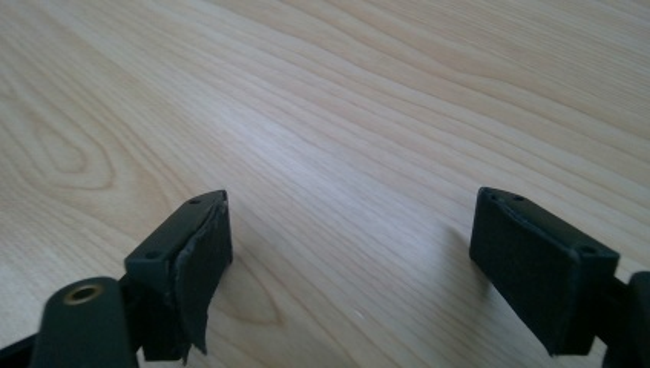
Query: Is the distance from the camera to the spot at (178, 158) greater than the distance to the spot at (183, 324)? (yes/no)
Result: Yes
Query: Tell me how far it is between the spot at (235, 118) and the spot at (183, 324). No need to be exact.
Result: approx 3 inches
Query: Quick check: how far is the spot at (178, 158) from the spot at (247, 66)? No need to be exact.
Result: roughly 2 inches
